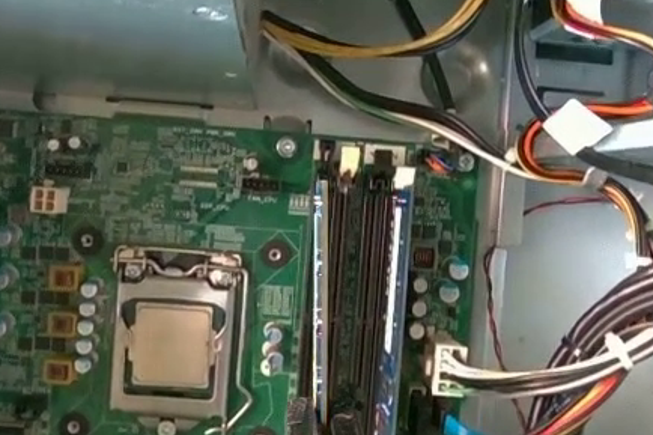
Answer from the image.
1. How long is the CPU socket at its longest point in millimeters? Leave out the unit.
72
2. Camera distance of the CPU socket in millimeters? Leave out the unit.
236
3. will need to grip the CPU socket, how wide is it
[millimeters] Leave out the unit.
50
